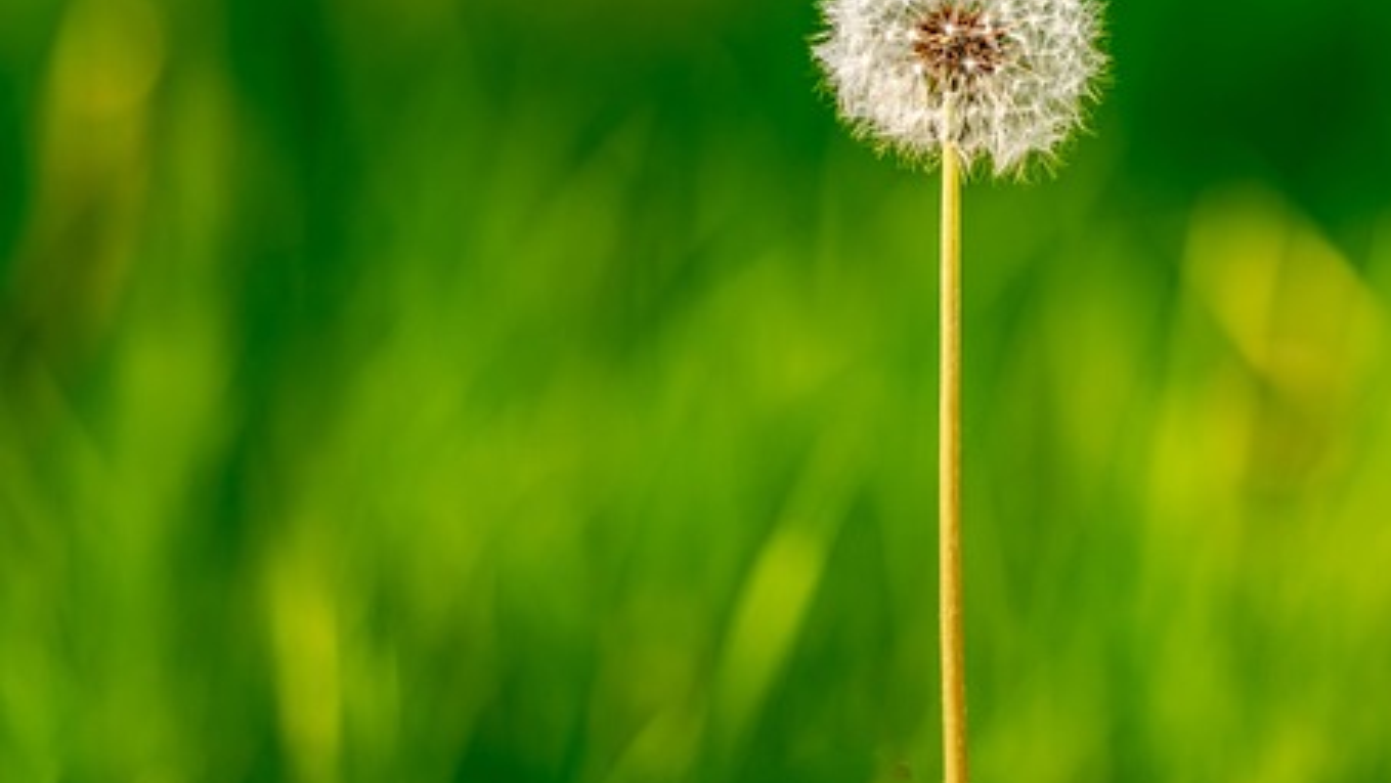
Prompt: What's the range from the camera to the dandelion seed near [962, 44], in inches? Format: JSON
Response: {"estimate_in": 21.6}

